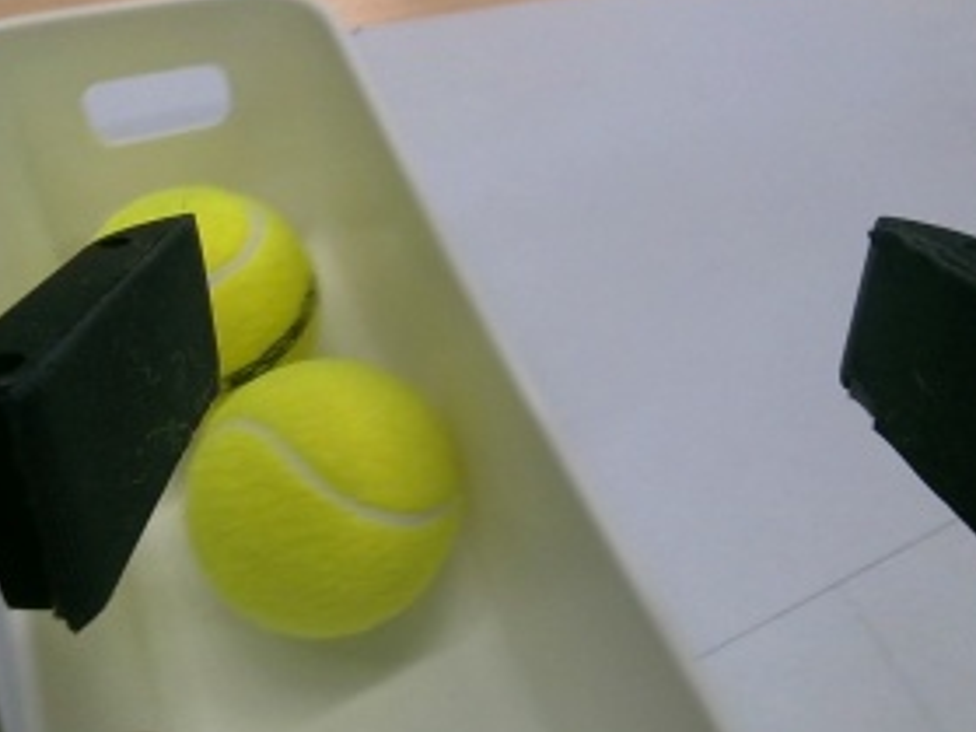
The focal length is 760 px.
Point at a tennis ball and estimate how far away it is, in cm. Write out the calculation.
Location: (327, 478)
Edge pixels: (187, 497), (460, 497)
Size in pixels = 460 - 187 = 273 px
Physical size: about 6.6 cm
Depth = focal length * physical size / size in pixels = 760 * 6.6 / 273 = 18.4 cm
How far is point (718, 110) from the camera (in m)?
0.359
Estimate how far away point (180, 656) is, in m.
0.202
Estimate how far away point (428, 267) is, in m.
0.179
